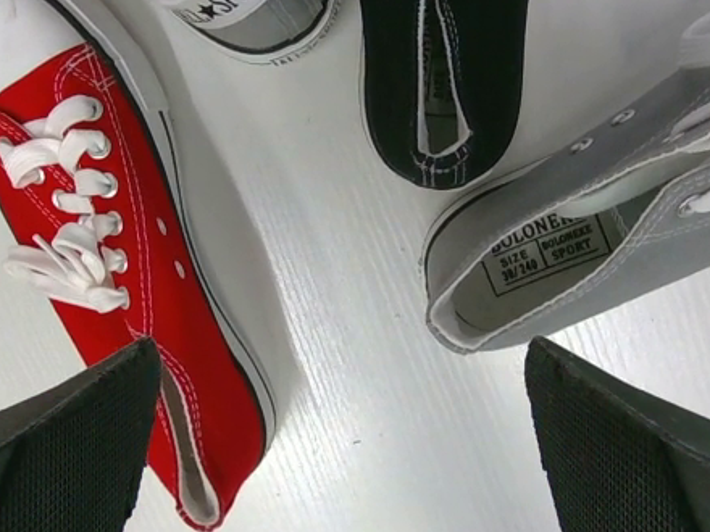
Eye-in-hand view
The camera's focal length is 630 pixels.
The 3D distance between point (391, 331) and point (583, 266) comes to 0.090 meters.
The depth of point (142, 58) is 0.278 meters.
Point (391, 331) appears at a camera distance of 0.296 meters.
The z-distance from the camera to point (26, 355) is 0.327 meters.
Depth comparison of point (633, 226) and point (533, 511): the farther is point (533, 511).
